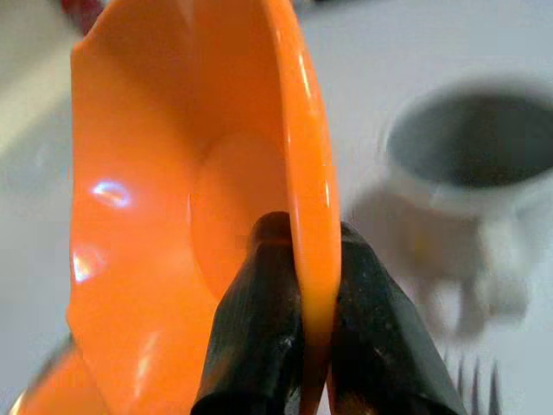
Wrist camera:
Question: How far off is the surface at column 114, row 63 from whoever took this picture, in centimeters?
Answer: 17.1

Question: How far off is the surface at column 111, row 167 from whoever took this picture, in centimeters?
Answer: 20.0

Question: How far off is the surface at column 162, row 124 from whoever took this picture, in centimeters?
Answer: 18.2

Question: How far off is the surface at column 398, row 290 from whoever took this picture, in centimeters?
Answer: 6.3

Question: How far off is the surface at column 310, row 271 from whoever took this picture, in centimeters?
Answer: 6.0

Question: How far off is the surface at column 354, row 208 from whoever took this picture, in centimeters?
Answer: 25.9

